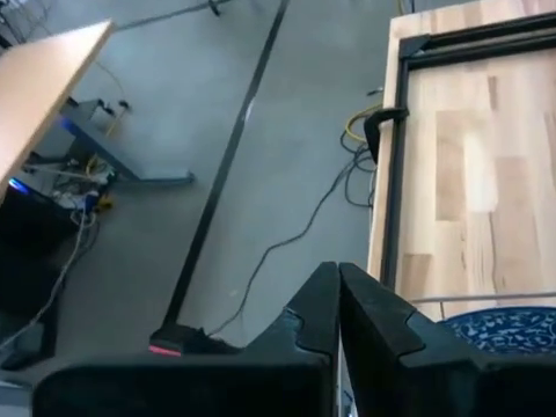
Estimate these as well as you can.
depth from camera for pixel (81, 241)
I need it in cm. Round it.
Looks like 217 cm.

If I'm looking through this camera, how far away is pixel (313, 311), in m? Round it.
Estimated at 0.07 m.

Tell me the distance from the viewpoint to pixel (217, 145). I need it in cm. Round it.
Roughly 216 cm from the viewpoint.

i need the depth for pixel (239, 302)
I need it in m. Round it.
About 1.58 m.

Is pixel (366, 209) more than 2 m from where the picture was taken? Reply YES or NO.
NO

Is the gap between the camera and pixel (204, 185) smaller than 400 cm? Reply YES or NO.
YES

